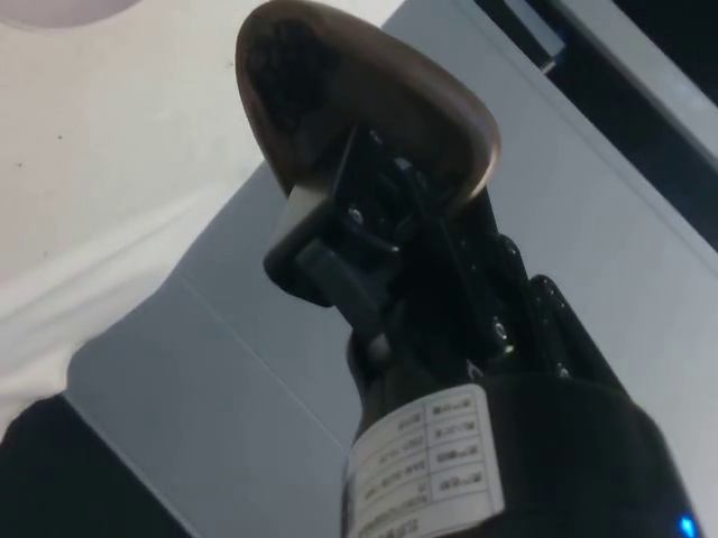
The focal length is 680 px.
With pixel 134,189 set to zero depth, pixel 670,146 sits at 3.5 feet.
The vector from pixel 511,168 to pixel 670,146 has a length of 1.7 feet.
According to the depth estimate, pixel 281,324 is 5.0 feet from the camera.
